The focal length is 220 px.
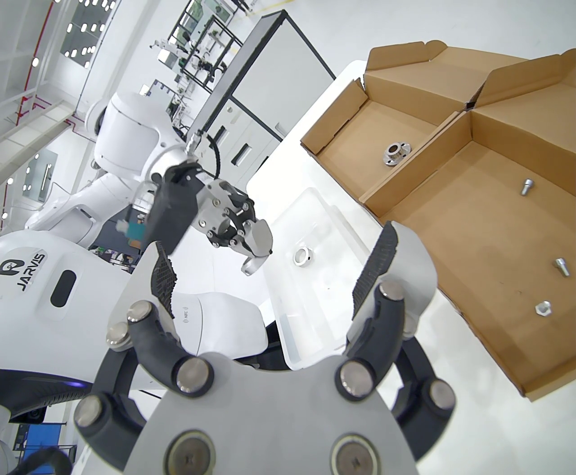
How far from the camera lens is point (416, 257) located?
3.05 inches

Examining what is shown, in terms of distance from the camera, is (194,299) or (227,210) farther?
(194,299)

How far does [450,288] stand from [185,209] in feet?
1.198

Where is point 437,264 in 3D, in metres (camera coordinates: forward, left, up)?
(0.319, -0.253, -0.052)

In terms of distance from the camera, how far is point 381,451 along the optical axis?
4.6 centimetres

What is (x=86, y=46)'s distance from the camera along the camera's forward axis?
432.1 centimetres

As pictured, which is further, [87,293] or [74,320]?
[87,293]

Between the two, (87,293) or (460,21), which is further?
(460,21)

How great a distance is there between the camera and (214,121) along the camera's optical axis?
96.3 centimetres

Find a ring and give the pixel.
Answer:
(303, 257)

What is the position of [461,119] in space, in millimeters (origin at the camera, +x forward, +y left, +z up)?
(312, -295, 175)

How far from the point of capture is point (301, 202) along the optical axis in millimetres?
477

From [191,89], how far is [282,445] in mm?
5478

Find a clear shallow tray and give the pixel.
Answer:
[324, 212]

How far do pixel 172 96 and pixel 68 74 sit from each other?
95.43 inches

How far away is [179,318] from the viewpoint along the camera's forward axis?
1.525ft

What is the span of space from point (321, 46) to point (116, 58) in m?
4.907

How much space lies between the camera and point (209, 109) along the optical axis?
1.020 meters

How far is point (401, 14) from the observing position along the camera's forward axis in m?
1.627

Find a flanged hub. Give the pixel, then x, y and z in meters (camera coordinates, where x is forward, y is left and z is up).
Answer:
(396,153), at (0.426, -0.249, 0.159)

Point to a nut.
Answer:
(543, 310)
